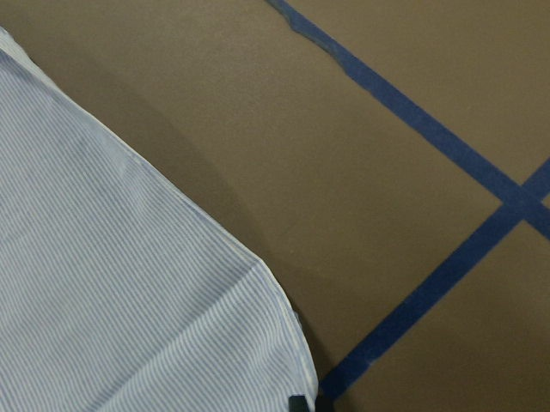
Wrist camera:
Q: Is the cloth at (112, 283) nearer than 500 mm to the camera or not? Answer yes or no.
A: Yes
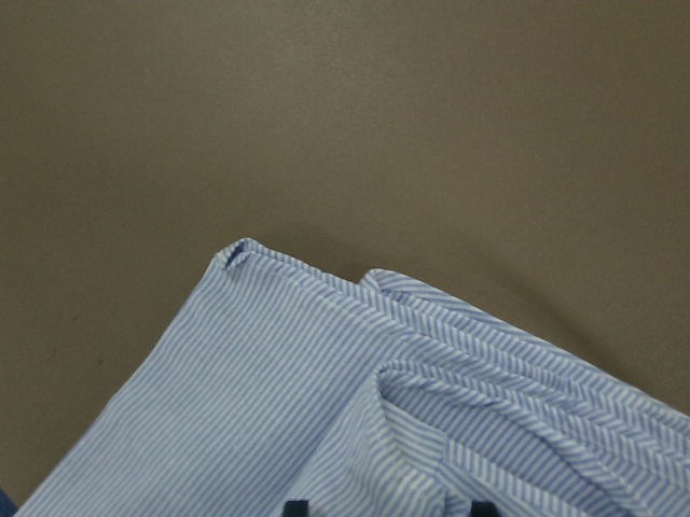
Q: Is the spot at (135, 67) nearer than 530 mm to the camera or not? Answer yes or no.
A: Yes
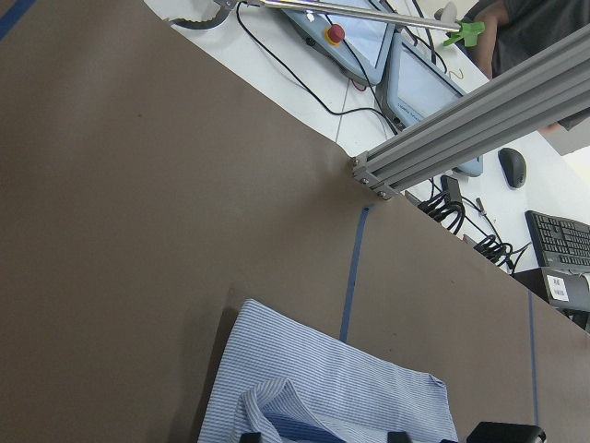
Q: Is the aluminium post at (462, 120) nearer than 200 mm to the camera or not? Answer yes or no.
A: No
